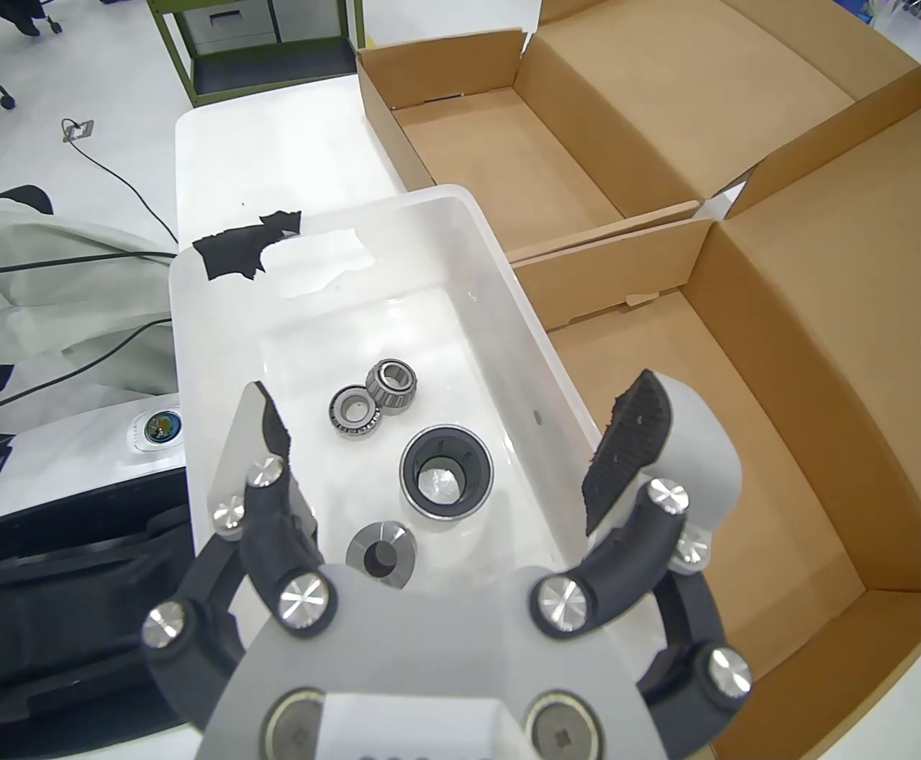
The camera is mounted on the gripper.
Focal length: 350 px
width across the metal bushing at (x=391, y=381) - 3.6 cm
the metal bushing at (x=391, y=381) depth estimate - 26.3 cm
